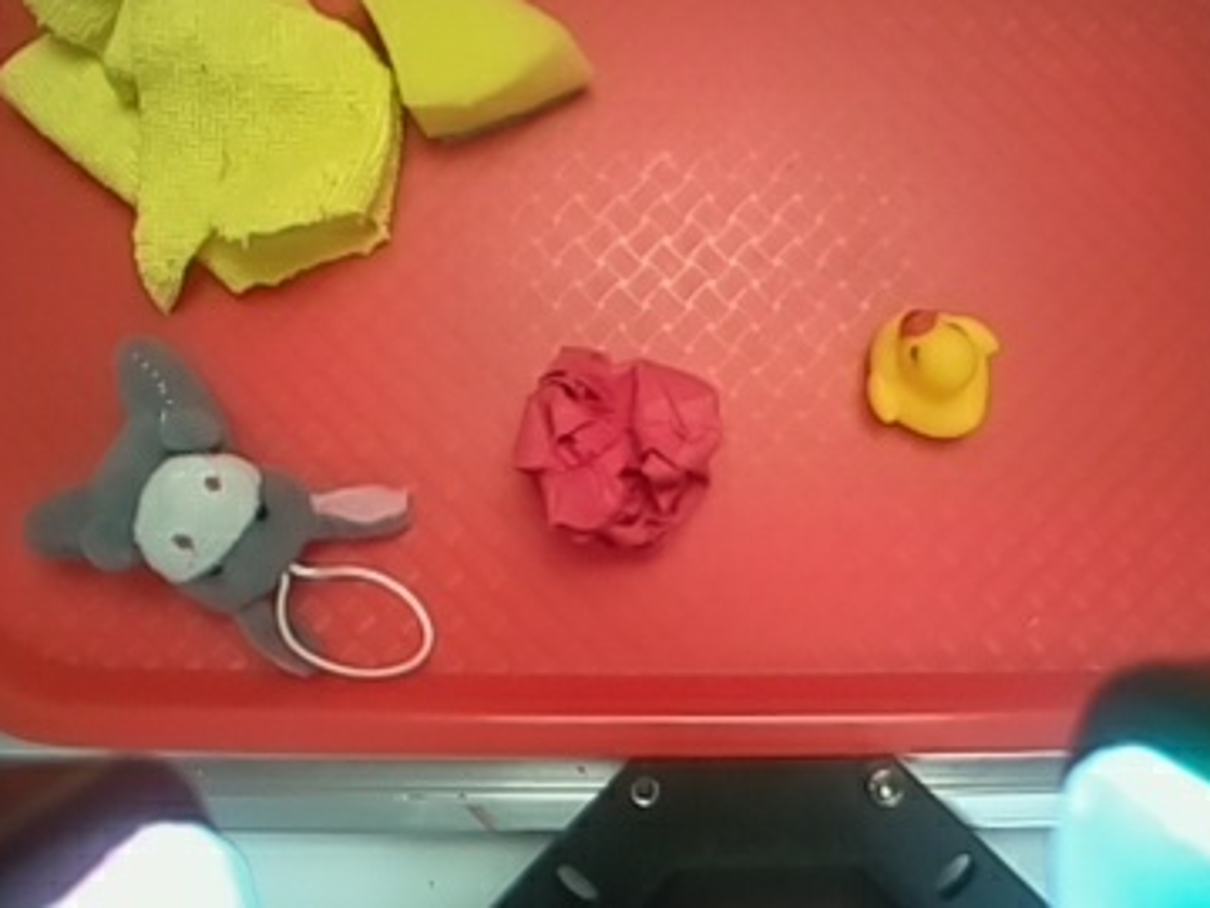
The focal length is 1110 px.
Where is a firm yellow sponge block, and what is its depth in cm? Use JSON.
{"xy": [465, 28], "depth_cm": 26.8}
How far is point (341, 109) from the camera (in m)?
0.266
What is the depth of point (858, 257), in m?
0.294
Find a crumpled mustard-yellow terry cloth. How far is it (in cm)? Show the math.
Position in the image: (206, 109)
Edges: (97, 181), (321, 15)
Span in the image = √((321 − 97)² + (181 − 15)²) = 279 px
True span ≈ 7.2 cm
Distance = focal length × true span / span in the image = 1110 × 7.2 / 279 = 28.6 cm
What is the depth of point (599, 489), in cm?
25.0
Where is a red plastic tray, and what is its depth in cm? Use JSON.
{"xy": [1124, 21], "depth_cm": 30.3}
